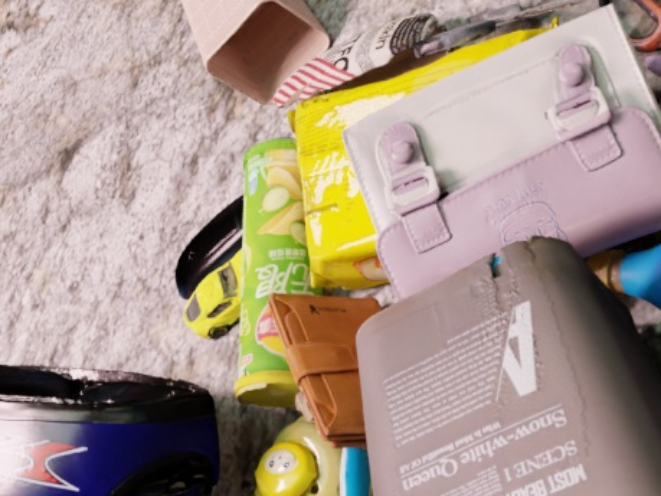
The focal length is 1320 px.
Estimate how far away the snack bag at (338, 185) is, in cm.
99.3
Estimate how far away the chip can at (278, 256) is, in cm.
107.9
